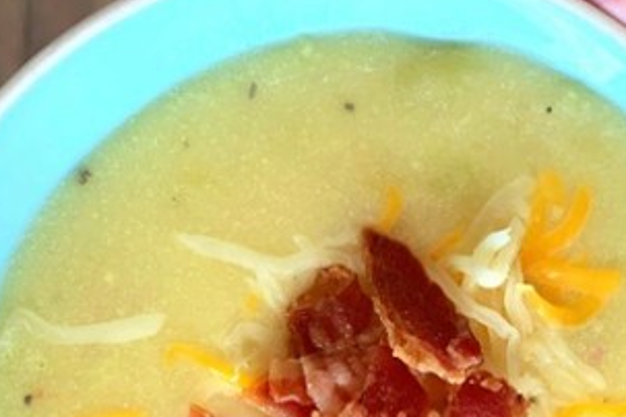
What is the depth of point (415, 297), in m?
0.275
